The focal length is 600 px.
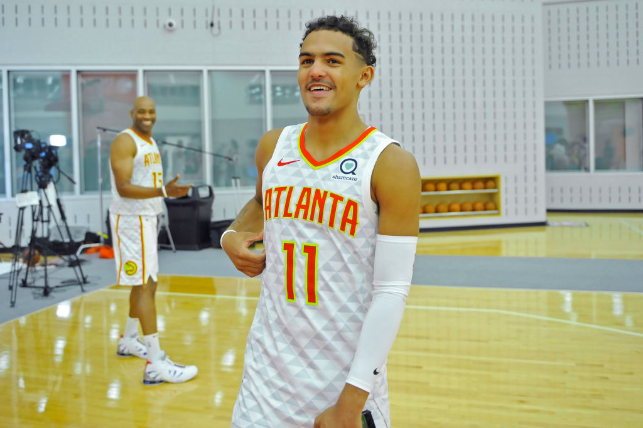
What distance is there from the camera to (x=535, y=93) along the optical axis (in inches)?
418

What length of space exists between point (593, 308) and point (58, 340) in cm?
421

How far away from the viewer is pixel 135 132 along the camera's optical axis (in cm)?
372

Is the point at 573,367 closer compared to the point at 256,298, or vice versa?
the point at 573,367

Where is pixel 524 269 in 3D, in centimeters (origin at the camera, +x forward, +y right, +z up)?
(668, 227, -62)

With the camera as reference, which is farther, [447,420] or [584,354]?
[584,354]

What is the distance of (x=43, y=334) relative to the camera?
4.48 meters

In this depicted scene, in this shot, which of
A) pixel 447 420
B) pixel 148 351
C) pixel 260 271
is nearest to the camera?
pixel 260 271

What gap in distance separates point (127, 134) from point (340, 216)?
8.66 ft

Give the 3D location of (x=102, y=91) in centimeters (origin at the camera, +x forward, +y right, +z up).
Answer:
(954, -350, 195)

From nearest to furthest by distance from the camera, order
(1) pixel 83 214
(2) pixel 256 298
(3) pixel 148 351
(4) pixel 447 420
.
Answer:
(4) pixel 447 420
(3) pixel 148 351
(2) pixel 256 298
(1) pixel 83 214

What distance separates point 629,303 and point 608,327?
877mm

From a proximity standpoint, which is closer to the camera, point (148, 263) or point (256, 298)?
point (148, 263)

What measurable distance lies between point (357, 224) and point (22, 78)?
31.3 ft

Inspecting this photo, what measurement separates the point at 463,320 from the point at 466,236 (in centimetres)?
527

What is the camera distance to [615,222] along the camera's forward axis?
10703 mm

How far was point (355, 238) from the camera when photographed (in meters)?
1.39

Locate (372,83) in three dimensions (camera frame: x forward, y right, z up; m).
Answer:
(10.43, 0.88, 2.28)

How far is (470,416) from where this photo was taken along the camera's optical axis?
2.92 meters

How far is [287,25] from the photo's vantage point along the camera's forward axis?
389 inches

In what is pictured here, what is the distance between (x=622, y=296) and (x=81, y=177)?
781 centimetres

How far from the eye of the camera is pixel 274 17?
981cm

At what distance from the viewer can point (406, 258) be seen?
1.31 metres
